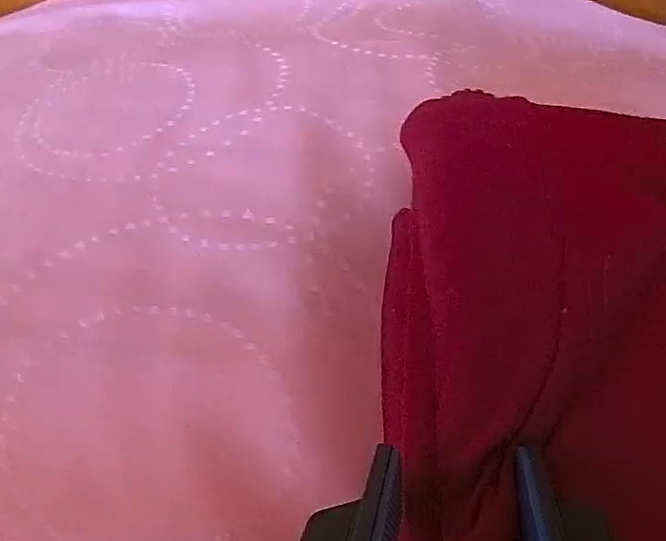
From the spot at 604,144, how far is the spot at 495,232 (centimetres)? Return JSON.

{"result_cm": 6.5}

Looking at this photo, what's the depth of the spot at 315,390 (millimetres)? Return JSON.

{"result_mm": 163}

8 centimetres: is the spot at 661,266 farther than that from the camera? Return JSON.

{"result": true}

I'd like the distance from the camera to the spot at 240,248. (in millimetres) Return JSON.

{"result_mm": 209}

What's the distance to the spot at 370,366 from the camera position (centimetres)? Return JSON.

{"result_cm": 16.9}

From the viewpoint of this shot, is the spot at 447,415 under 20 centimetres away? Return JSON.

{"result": true}

